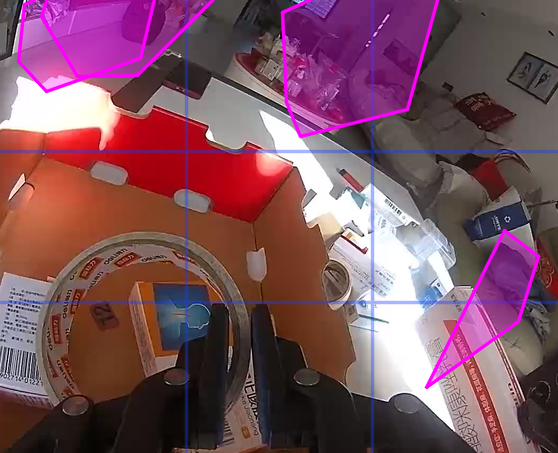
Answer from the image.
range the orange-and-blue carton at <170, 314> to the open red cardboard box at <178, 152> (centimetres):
15
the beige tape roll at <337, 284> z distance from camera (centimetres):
33
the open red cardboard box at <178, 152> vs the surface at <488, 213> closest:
open red cardboard box at <178, 152>
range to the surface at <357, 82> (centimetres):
361
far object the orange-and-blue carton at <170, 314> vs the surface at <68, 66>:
surface at <68, 66>
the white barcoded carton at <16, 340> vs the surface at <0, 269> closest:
white barcoded carton at <16, 340>
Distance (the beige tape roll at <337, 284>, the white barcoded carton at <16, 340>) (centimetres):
28
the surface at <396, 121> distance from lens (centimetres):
268
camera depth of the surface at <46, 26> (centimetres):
110
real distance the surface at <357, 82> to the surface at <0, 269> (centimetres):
405
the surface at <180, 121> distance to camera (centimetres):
26
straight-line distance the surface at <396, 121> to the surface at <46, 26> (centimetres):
272
